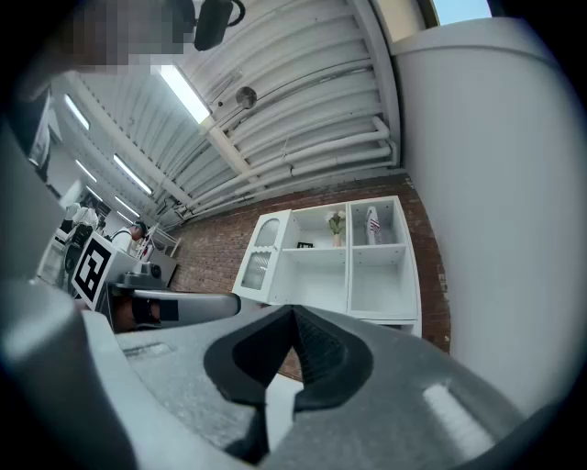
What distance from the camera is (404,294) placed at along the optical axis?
1.768 ft

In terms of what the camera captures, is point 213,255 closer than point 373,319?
No

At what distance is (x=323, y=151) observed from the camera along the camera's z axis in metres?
1.157

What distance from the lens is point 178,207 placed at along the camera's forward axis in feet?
9.436

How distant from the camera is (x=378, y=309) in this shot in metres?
0.639

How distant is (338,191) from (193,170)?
2.636 metres

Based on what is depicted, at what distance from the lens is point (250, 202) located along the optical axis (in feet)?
6.971

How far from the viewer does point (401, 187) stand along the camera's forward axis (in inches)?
42.54

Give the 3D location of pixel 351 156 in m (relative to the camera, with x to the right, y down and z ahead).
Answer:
(0.537, -0.721, 1.135)

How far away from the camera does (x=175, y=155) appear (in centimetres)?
189.9

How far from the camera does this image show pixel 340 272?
859 mm

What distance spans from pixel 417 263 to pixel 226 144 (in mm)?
2332

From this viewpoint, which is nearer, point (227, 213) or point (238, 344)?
point (238, 344)

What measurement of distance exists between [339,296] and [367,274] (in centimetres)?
22.0

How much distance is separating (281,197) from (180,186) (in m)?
2.721

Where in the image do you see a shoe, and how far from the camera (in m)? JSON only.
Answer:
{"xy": [373, 223], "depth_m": 0.688}

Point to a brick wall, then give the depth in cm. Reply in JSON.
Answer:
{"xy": [220, 248], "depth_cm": 181.5}

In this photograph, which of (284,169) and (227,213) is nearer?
(284,169)

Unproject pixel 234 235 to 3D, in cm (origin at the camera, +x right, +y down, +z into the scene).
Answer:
(-82.1, 1.8, 182.4)
